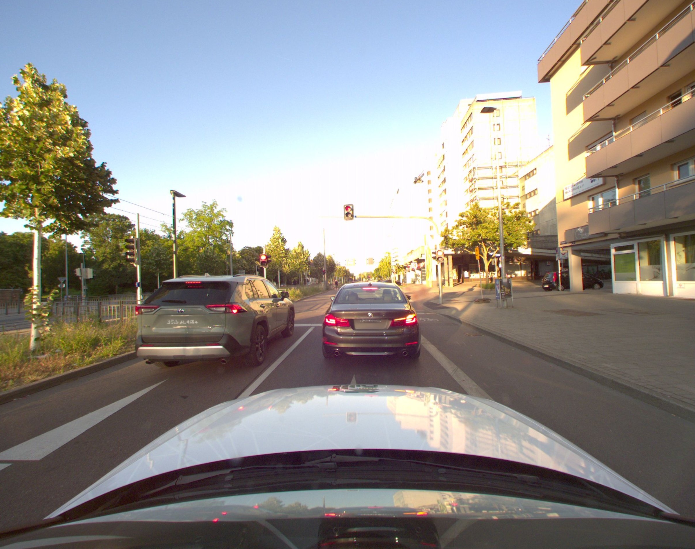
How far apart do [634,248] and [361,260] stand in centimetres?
6291

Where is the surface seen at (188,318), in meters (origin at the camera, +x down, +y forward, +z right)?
(0.67, 4.35, -2.45)

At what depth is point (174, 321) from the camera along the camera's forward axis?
441 cm

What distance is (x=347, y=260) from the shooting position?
75480 millimetres

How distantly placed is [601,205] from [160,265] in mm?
34419

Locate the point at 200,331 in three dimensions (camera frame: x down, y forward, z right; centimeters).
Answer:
(86, 432, -225)

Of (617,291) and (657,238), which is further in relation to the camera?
(617,291)

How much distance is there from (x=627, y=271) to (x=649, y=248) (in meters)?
1.30

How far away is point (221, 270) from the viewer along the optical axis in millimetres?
61222

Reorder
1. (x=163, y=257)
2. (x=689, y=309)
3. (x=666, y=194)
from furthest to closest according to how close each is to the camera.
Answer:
(x=163, y=257) > (x=666, y=194) > (x=689, y=309)

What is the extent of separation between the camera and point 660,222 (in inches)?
439

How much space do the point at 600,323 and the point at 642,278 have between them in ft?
30.6

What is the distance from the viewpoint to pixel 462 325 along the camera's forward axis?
909cm

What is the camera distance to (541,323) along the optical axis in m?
7.84

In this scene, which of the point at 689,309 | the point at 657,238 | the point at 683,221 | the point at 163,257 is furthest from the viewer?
the point at 163,257

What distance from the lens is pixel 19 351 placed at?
511 cm

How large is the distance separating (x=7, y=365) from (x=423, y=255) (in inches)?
1851

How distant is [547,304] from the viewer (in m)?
12.0

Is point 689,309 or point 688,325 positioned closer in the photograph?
point 688,325

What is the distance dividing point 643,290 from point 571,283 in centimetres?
451

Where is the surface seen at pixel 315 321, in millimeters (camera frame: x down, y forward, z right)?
(1745, 10606, -1227)

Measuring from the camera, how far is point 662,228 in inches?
463
